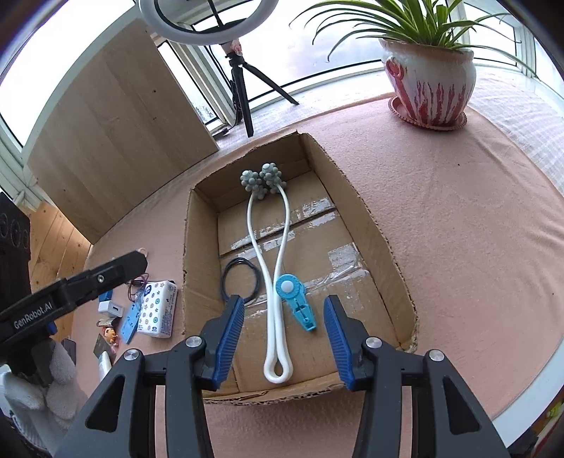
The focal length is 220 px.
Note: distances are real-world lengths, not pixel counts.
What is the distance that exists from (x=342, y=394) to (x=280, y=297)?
0.351 feet

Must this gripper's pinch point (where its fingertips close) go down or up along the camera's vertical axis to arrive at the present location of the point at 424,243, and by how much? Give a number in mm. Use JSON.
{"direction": "up", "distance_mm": 37}

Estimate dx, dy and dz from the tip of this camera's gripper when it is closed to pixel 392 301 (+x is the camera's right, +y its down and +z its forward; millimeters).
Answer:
(83, 7, 18)

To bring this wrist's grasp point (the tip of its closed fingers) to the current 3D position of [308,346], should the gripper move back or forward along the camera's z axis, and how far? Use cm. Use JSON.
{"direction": "forward", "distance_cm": 4.7}

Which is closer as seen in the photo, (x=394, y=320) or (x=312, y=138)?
(x=394, y=320)

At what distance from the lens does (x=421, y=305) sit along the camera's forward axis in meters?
0.16

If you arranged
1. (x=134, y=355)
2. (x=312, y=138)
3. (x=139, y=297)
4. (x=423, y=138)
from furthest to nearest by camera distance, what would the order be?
(x=139, y=297)
(x=423, y=138)
(x=312, y=138)
(x=134, y=355)

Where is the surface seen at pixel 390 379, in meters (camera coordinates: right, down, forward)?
(0.035, 0.044, 0.054)

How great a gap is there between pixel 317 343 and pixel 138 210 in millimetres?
531

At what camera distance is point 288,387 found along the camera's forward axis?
159 millimetres

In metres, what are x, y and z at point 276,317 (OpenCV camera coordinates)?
(-0.006, 0.065, 0.186)

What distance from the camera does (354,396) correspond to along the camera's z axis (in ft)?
0.47

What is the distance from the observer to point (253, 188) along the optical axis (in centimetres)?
26.6

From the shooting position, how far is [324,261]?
0.21 metres

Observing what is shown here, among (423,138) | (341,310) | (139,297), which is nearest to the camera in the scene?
(341,310)

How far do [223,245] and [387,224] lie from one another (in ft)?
0.66

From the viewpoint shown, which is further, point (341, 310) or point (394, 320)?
point (394, 320)

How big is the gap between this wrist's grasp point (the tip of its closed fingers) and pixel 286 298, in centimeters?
4.9

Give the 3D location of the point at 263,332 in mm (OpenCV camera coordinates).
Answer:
(-19, 85, 199)

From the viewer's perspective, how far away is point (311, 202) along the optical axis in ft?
0.84

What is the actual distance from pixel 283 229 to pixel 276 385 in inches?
6.66

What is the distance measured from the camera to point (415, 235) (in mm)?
193

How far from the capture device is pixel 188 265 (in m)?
0.20

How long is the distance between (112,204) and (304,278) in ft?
1.89

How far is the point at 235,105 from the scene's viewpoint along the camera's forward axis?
0.44 m

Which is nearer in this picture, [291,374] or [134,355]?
[134,355]

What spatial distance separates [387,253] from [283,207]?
0.16 meters
